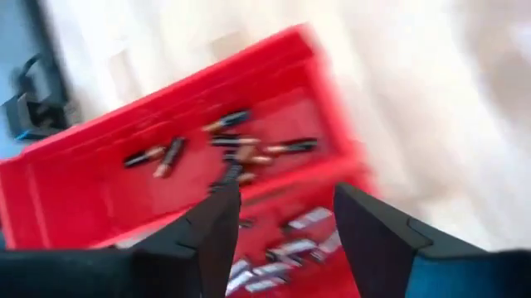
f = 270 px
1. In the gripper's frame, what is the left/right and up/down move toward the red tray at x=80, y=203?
204 millimeters to the left and 97 millimeters down
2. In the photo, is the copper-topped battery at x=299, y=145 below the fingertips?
no
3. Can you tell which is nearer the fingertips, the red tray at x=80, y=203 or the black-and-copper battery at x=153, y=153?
the black-and-copper battery
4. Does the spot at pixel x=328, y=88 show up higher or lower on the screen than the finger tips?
higher
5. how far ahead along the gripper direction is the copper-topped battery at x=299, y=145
156 millimeters
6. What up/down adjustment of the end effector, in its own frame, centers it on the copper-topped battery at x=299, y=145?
35 millimeters down
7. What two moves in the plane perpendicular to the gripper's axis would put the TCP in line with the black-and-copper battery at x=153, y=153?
131 millimeters to the left and 53 millimeters down
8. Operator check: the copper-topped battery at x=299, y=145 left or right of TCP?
right
